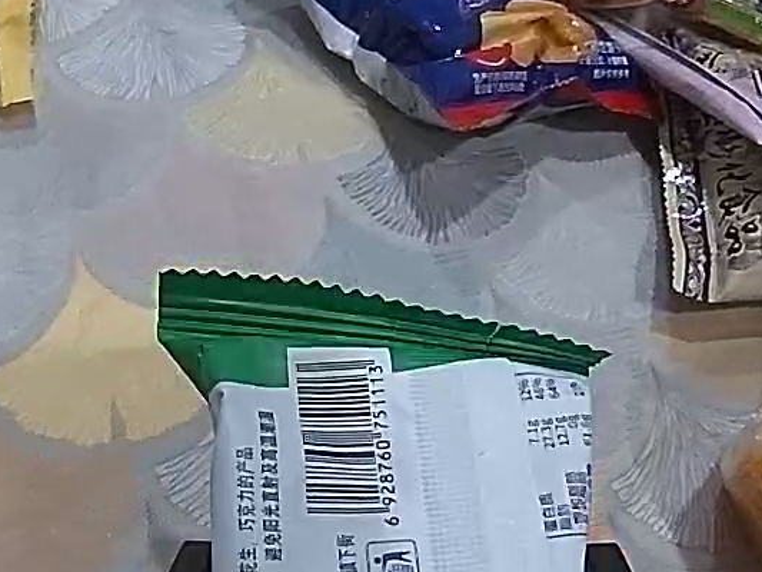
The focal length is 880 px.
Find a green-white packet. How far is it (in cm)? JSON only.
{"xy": [391, 528], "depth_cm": 11.0}
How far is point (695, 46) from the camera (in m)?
0.267
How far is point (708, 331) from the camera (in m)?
0.233
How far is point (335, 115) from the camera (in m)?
0.245
